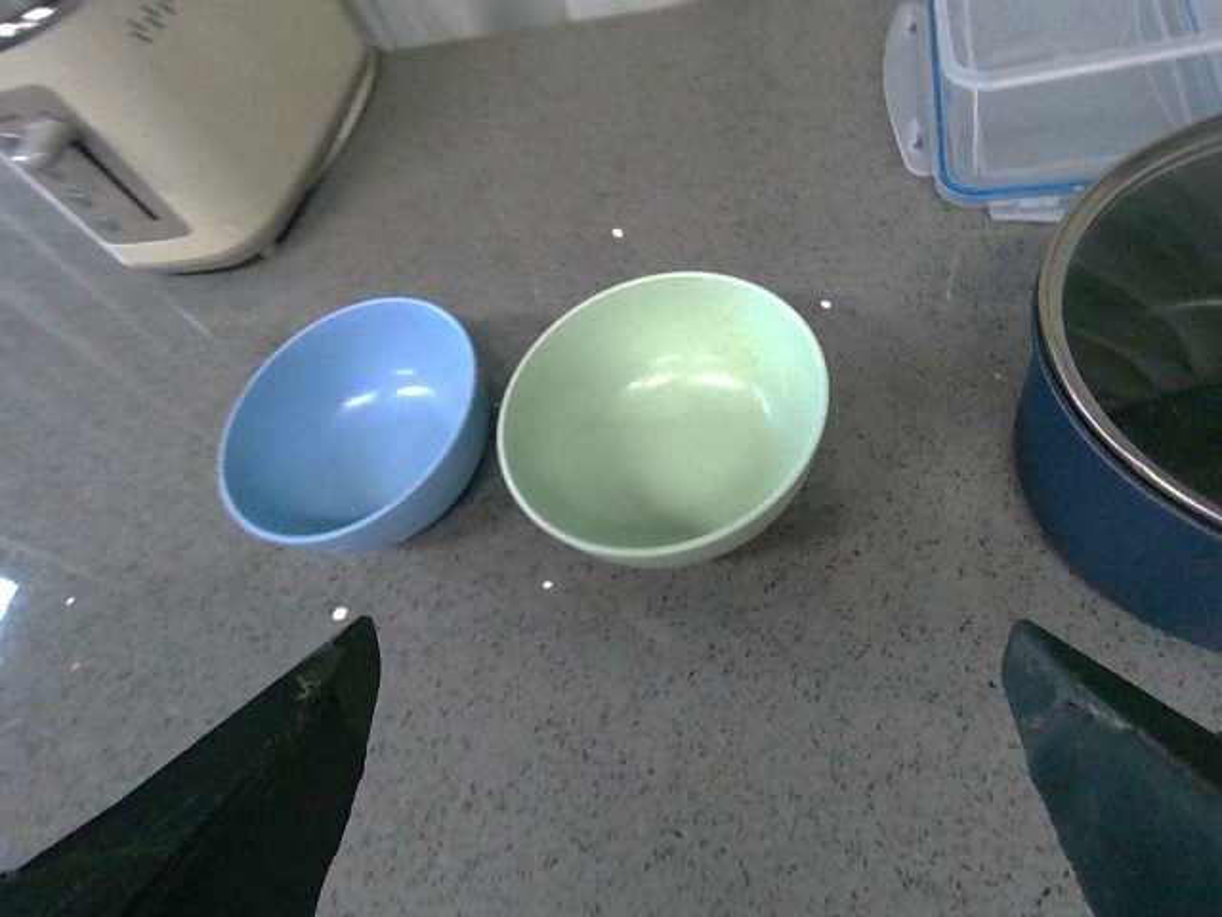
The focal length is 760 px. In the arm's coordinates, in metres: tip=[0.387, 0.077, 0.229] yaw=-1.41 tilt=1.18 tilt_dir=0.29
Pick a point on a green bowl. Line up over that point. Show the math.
Green bowl: pixel (659, 428)
Where the gripper would land: (811, 872)
Gap right in the image ≈ -0.040 m
Gap up in the image ≈ 0.182 m
Image right, in the arm's axes = (cos(yaw), sin(yaw)) = (cos(-1.41), sin(-1.41)) = (0.160, -0.987)
Image up, in the arm's axes = (-sin(yaw), cos(yaw)) = (0.987, 0.160)
Move = gap right · image right + gap up · image up = -0.040 · (0.160, -0.987) + 0.182 · (0.987, 0.160) = (0.173, 0.069) m
New position = tip + move = (0.387, 0.077) + (0.173, 0.069) = (0.560, 0.146) m
Length of the move = √(0.173² + 0.069²) = 0.186 m
Already lined up (within 0.02 m)? 0.186 ≥ 0.02, so no
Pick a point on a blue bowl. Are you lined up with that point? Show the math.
Blue bowl: pixel (354, 434)
Where the gripper would land: (811, 872)
Gap right in the image ≈ -0.202 m
Gap up in the image ≈ 0.209 m
Image right, in the arm's axes = (cos(yaw), sin(yaw)) = (cos(-1.41), sin(-1.41)) = (0.160, -0.987)
Image up, in the arm's axes = (-sin(yaw), cos(yaw)) = (0.987, 0.160)
Move = gap right · image right + gap up · image up = -0.202 · (0.160, -0.987) + 0.209 · (0.987, 0.160) = (0.174, 0.233) m
New position = tip + move = (0.387, 0.077) + (0.174, 0.233) = (0.561, 0.310) m
Length of the move = √(0.174² + 0.233²) = 0.291 m
Lined up (within 0.02 m)? 0.291 ≥ 0.02, so no
